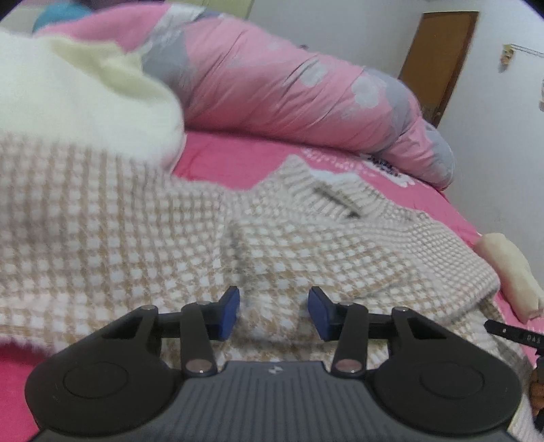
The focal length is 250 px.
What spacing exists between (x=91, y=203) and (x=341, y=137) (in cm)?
55.8

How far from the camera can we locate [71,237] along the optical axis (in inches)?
4.62

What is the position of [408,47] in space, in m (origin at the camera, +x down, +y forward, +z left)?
(-1.971, 1.944, -1.442)

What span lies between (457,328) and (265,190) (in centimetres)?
26.5

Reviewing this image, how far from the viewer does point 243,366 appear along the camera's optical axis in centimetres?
6.0

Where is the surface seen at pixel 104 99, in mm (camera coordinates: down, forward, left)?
(-165, 238, 215)

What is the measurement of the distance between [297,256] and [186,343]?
121 millimetres

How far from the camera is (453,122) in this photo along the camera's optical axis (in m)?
1.479

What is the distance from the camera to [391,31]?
186.4 cm

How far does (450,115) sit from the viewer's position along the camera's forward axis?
1.501 meters

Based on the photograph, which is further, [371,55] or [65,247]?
[371,55]

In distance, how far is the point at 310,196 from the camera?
1.097 feet

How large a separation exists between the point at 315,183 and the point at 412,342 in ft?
1.029

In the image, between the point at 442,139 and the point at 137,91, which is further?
the point at 442,139

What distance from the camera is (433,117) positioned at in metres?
1.671

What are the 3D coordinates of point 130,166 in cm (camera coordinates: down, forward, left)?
(-4.9, 17.2, 11.2)

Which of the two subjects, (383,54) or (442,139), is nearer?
(442,139)

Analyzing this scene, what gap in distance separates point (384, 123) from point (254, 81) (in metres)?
0.377

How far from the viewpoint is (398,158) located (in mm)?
736

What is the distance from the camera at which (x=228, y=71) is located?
391 millimetres

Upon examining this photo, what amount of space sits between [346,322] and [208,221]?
0.175 m

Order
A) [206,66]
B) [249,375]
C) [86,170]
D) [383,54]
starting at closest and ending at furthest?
[249,375]
[86,170]
[206,66]
[383,54]

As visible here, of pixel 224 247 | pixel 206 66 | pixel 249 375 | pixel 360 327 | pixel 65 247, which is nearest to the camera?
pixel 249 375
